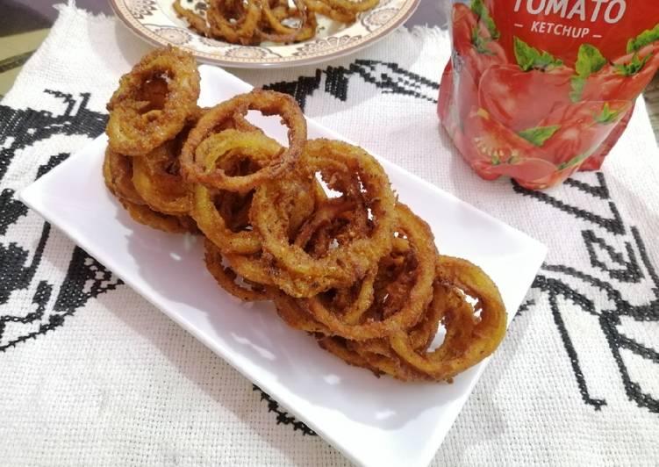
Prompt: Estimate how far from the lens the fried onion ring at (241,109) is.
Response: 39.8 centimeters

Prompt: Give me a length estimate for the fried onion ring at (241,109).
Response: 6.3 centimeters

